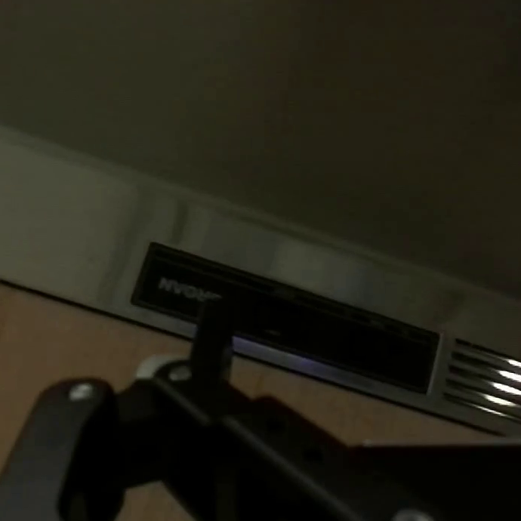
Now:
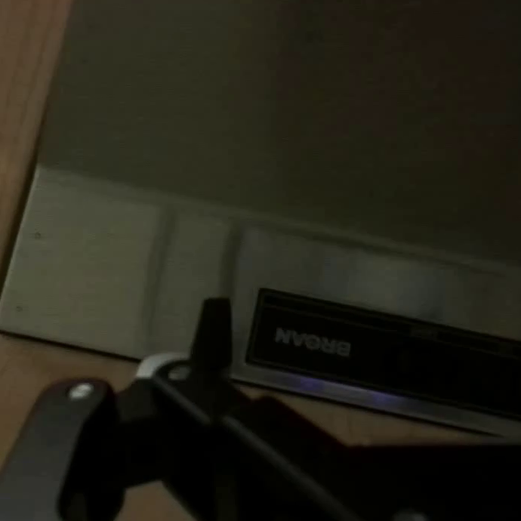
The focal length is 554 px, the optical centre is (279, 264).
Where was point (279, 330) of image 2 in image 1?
[163, 279]
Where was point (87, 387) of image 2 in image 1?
on the gripper
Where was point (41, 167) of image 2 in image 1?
out of view
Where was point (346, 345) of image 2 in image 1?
[218, 297]
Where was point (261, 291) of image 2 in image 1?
[152, 244]
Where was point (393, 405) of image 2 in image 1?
[252, 350]
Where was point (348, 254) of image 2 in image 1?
[229, 222]
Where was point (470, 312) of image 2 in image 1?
[324, 281]
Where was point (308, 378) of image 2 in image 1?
[183, 321]
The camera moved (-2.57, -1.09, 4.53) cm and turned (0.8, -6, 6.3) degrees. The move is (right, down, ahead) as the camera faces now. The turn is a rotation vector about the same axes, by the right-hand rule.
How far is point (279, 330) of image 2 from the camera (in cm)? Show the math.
In image 1: (163, 279)
Lens distortion: small
With the camera's turn undone = (163, 279) rotated by (-0.8, 6, -6.3) degrees = (225, 296)
Parallax in x = 225 - 279 = -54 px
Pixels from centre = 225 - 279 = -54 px
Depth = (focal length * move right - pixels from centre * move ahead) / parallax = (554 * (-2.57) - (-54) * 4.53) / (-54) = (-1423.78 - (-244.62)) / (-54) = -1179.16 / (-54) = 21.8 cm
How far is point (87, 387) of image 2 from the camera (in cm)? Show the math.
In image 1: it moves with the camera, so can't triangulate
Estimated depth: about 10.7 cm
